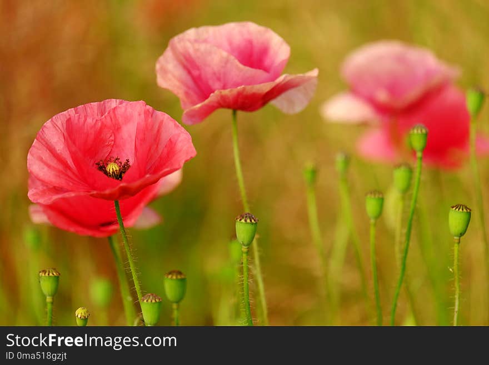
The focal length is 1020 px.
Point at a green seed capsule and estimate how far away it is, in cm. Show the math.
Pixel: (246, 228)
Opposite edges: (245, 246), (247, 213)
Size in the image = sqrt((247 - 245)^2 + (246 - 213)^2) = 33 px
True size ≈ 1.5 cm
Distance from the camera = focal length * true size / size in the image = 1020 * 1.5 / 33 = 46.4 cm
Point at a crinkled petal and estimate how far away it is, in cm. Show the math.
Pixel: (257, 96)
Opposite edges: (183, 112), (315, 83)
Size in the image = sqrt((315 - 183)^2 + (112 - 83)^2) = 135 px
True size ≈ 6.4 cm
Distance from the camera = focal length * true size / size in the image = 1020 * 6.4 / 135 = 48.4 cm
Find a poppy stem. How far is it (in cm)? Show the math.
Pixel: (247, 208)
Opposite edges: (234, 110), (267, 325)
Size in the image = sqrt((267 - 234)^2 + (325 - 110)^2) = 218 px
True size ≈ 10.6 cm
Distance from the camera = focal length * true size / size in the image = 1020 * 10.6 / 218 = 49.6 cm
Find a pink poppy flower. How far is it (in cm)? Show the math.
Pixel: (104, 164)
Opposite edges: (29, 196), (187, 133)
Size in the image = sqrt((187 - 29)^2 + (196 - 133)^2) = 170 px
True size ≈ 7.4 cm
Distance from the camera = focal length * true size / size in the image = 1020 * 7.4 / 170 = 44.4 cm
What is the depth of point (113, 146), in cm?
46.2
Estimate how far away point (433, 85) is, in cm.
65.4
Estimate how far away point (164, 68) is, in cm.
48.9
